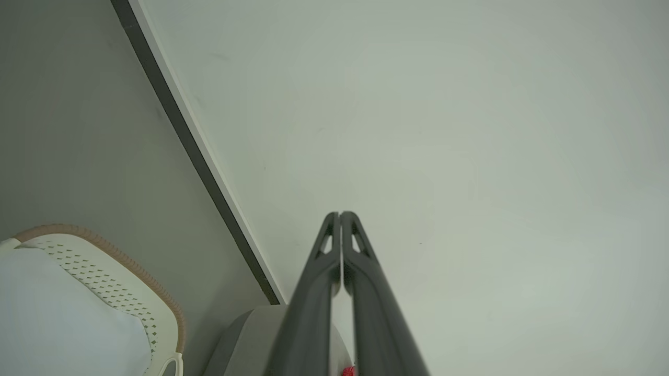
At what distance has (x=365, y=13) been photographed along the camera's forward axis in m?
0.446

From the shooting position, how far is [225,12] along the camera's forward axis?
460mm
